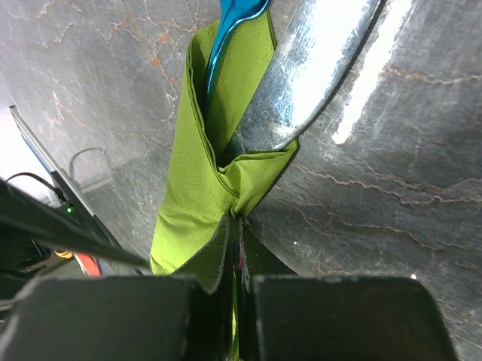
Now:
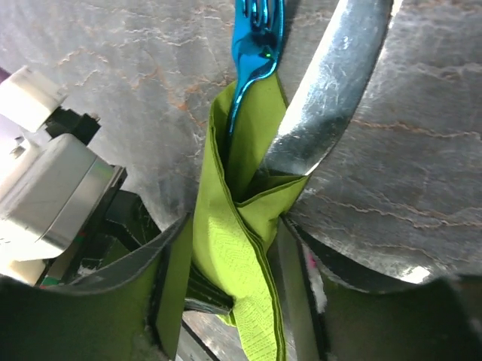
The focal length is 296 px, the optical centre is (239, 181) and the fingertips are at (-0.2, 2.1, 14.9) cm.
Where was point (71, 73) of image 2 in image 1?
[49, 28]
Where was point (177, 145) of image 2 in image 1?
[151, 107]
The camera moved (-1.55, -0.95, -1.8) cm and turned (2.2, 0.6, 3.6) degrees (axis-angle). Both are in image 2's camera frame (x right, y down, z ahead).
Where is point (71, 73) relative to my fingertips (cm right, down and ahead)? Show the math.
Match in image 1: (49, 28)
Lens distortion: small
Without the rotation = (49, 28) rotated by (-2.2, -0.6, -3.6) degrees = (39, 53)
Parallax in x = 39 - 71 = -32 px
Pixels from centre = 39 - 239 = -200 px
Depth = (focal length * move right - pixels from centre * move ahead) / parallax = (296 * (-1.55) - (-200) * (-1.8)) / (-32) = (-458.8 - 360) / (-32) = -818.8 / (-32) = 25.6 cm
Right of the camera: about -14.8 cm
Down from the camera: about -9.5 cm
From the fingertips = (right, down, depth) - fingertips = (-14.8, -9.5, 25.6) - (-0.2, 2.1, 14.9) = (-14.6, -11.6, 10.7) cm
Would closing now pinch that exact spot? no
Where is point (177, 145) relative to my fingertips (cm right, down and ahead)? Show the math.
Match in image 1: (151, 107)
Lens distortion: small
Without the rotation = (151, 107) rotated by (-2.2, -0.6, -3.6) degrees = (144, 124)
Parallax in x = 144 - 177 = -33 px
Pixels from centre = 144 - 239 = -95 px
Depth = (focal length * move right - pixels from centre * move ahead) / parallax = (296 * (-1.55) - (-95) * (-1.8)) / (-33) = (-458.8 - 171) / (-33) = -629.8 / (-33) = 19.1 cm
Right of the camera = (x - centre x) * depth / focal length = (177 - 239) * 19.1 / 296 = -4.0 cm
Down from the camera = (y - centre y) * depth / focal length = (145 - 181) * 19.1 / 296 = -2.3 cm
From the fingertips = (right, down, depth) - fingertips = (-4.0, -2.3, 19.1) - (-0.2, 2.1, 14.9) = (-3.8, -4.4, 4.2) cm
Would closing now pinch that exact spot? no
